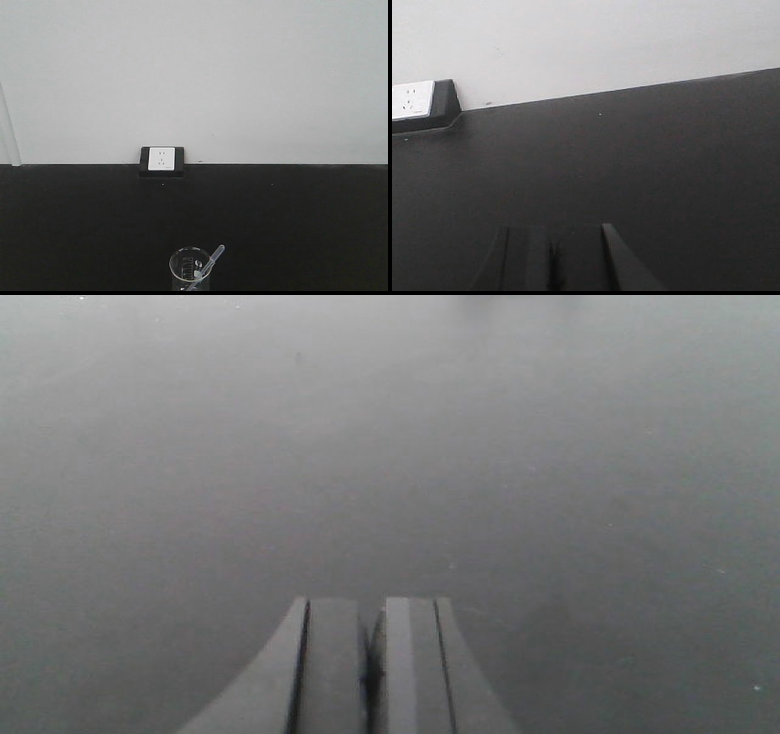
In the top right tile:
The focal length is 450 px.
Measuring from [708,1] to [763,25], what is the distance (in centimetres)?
10.4

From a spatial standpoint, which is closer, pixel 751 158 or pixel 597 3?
pixel 751 158

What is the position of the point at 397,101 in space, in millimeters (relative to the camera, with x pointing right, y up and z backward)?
(-352, 83, -821)

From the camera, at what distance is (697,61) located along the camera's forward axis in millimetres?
835

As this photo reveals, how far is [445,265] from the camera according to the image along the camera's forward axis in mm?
419

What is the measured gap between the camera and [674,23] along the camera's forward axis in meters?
0.808

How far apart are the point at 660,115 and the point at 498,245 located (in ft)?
2.018

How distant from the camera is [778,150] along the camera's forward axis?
21.41 inches

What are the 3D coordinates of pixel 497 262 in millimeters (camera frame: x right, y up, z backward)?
(-20, -26, -100)

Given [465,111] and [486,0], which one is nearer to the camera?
[486,0]

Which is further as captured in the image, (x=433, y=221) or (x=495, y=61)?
(x=495, y=61)

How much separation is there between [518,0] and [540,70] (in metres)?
0.132

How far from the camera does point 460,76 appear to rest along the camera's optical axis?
854 mm

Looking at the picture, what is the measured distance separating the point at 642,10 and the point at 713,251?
52.5 centimetres

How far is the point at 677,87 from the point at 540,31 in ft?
0.877

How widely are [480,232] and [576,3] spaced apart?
48.8 cm

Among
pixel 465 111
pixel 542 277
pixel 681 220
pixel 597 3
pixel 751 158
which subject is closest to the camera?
pixel 542 277

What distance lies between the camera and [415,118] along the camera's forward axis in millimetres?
796

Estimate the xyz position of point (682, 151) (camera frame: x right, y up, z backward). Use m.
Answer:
(0.120, -0.008, -0.573)

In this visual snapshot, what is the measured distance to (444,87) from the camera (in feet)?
2.745

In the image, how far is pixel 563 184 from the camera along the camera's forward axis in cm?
53.8

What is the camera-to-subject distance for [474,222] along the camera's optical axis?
483 mm

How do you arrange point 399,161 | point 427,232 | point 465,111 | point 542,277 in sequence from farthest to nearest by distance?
point 465,111 > point 399,161 > point 427,232 > point 542,277
